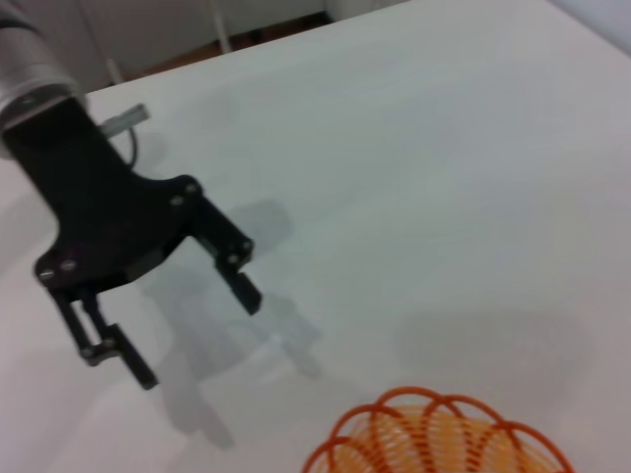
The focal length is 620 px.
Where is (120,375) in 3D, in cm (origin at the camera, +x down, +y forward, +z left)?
(8.9, 39.8, 12.4)

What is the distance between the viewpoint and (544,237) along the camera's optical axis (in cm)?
43.7

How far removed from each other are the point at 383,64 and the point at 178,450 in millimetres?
425

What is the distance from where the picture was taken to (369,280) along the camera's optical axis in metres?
0.43

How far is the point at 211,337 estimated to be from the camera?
0.41m

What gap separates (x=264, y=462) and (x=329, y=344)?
0.08m

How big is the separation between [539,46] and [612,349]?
1.167ft

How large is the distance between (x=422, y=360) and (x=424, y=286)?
0.193 ft

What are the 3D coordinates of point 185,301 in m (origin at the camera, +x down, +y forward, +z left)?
(0.046, 0.435, 0.091)

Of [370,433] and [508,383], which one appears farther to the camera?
[508,383]

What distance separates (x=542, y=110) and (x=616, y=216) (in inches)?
5.37

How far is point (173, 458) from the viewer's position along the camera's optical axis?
0.35m

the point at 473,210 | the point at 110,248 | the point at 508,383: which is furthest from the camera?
the point at 473,210

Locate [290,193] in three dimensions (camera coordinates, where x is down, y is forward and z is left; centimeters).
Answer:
(-3.5, 50.4, 2.0)

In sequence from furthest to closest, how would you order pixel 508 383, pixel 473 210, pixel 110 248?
1. pixel 473 210
2. pixel 508 383
3. pixel 110 248

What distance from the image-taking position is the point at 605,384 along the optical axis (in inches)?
13.91

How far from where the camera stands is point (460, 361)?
375mm

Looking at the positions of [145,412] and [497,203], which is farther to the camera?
[497,203]

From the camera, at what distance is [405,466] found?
29.6 centimetres

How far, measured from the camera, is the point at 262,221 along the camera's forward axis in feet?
1.59

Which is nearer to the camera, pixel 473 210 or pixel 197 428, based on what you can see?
pixel 197 428

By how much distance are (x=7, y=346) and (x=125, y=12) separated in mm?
1375

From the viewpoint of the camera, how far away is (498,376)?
36.5 cm
